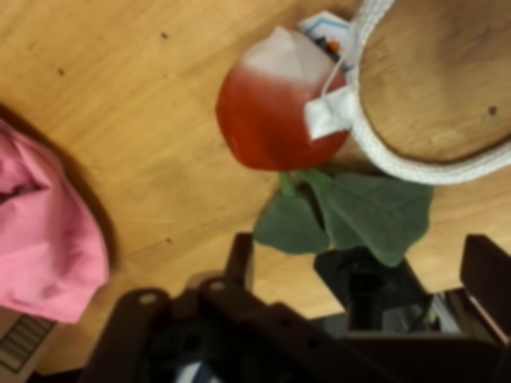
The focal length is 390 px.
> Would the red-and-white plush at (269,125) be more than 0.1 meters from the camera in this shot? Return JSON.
{"answer": true}
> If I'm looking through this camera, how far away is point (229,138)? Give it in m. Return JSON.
{"answer_m": 0.223}
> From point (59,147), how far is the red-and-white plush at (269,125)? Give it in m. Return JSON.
{"answer_m": 0.231}
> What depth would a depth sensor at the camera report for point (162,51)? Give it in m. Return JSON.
{"answer_m": 0.272}
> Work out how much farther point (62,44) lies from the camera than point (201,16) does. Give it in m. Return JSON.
{"answer_m": 0.040}
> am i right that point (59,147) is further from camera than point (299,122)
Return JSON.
{"answer": true}
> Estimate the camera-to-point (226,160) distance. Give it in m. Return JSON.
{"answer_m": 0.314}
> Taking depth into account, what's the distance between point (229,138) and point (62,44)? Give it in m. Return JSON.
{"answer_m": 0.157}
